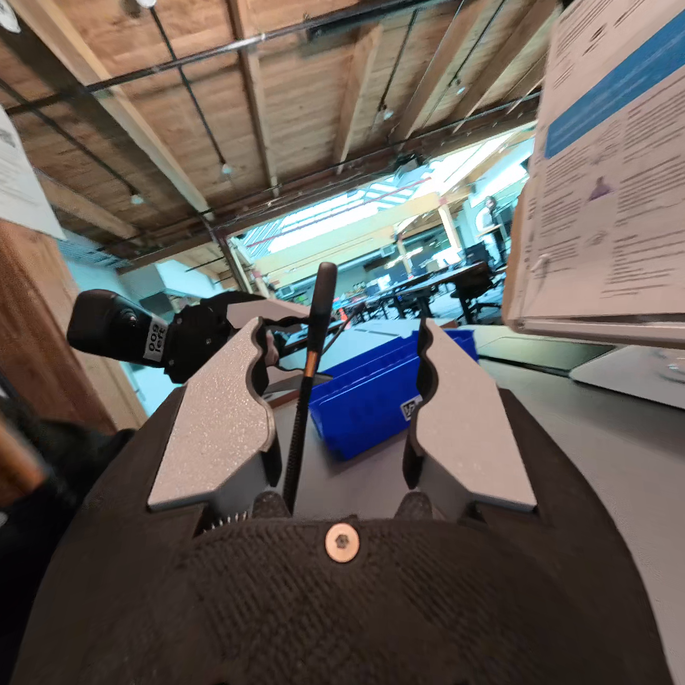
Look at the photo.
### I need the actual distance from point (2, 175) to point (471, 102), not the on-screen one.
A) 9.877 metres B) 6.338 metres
B

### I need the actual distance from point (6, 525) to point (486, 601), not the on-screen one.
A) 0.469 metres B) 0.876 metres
A

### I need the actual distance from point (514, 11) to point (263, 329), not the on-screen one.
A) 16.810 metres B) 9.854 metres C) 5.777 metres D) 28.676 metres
C

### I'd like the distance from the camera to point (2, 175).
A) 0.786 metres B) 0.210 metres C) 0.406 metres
A

